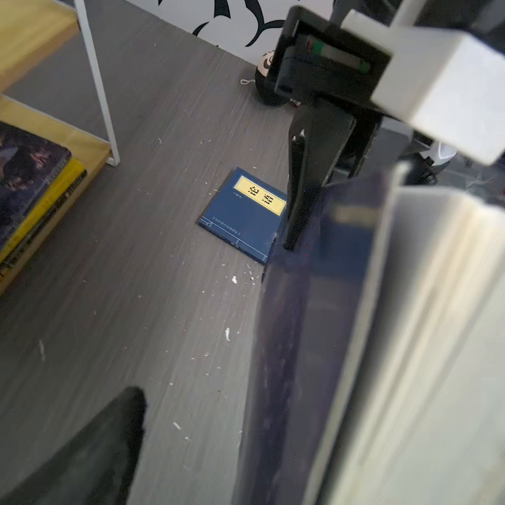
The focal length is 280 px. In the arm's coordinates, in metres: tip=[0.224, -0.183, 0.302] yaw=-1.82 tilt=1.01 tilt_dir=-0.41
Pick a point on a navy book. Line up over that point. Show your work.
Navy book: pixel (243, 214)
Where the gripper would land: (203, 414)
Error right in the image ≈ 0.039 m
Error up in the image ≈ 0.268 m
Image right, in the arm's axes = (cos(yaw), sin(yaw)) = (cos(-1.82), sin(-1.82)) = (-0.247, -0.969)
Image up, in the arm's axes = (-sin(yaw), cos(yaw)) = (0.969, -0.247)
Move = error right × image right + error up × image up = 0.039 × (-0.247, -0.969) + 0.268 × (0.969, -0.247) = (0.250, -0.104) m
Goal = tip + move = (0.224, -0.183) + (0.250, -0.104) = (0.474, -0.287) m
Length of the move = √(0.250² + (-0.104)²) = 0.271 m
Lined up already (within 0.02 m)? 0.271 ≥ 0.02, so no
